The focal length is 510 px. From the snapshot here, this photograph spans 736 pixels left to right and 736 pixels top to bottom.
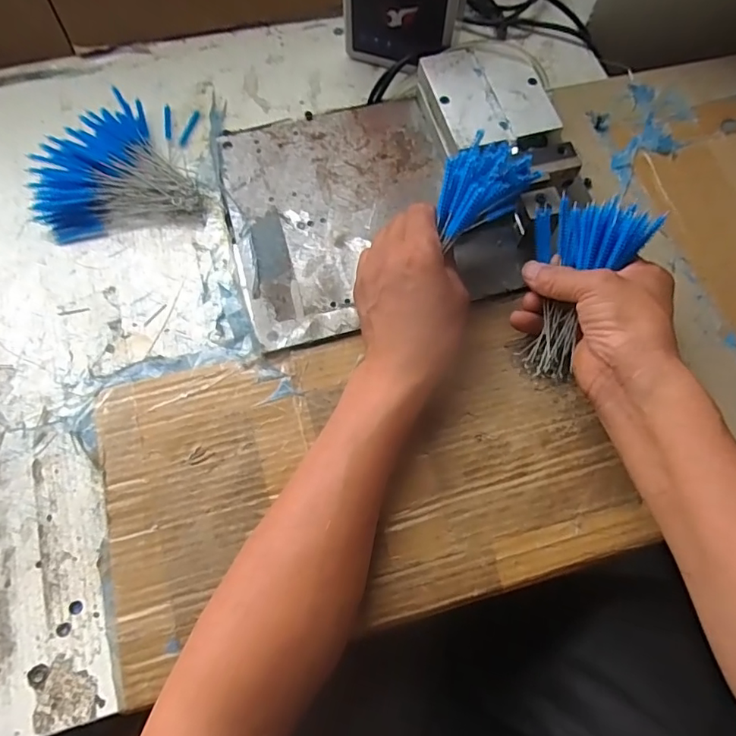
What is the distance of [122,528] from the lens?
0.36m

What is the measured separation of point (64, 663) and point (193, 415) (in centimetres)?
18.1

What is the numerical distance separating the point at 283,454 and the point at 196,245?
8.15 inches

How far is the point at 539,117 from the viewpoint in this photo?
0.44 metres

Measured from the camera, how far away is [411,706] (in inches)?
15.08

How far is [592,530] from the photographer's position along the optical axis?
1.200 ft

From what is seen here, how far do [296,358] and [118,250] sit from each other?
0.634 ft

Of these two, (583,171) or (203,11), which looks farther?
(203,11)

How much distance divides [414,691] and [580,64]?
615mm

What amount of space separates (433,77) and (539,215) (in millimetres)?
174

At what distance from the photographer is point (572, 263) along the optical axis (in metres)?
0.37

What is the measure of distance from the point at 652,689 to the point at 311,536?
29.8 cm

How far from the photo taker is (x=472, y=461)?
38.0cm

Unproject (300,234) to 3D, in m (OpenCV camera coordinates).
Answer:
(-0.059, -0.117, 0.443)

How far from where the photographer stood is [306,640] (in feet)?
0.94

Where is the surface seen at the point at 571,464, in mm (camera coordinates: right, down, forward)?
(154, 73, 383)

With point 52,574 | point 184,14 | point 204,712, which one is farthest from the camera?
point 184,14

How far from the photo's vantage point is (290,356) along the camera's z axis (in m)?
0.41

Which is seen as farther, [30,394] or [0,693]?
[30,394]

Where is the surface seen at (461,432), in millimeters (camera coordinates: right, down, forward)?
(72, 49, 388)

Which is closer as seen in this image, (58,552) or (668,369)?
(668,369)

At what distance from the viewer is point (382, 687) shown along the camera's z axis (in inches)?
15.07

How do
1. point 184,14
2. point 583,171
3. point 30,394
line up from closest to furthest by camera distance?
point 30,394, point 583,171, point 184,14
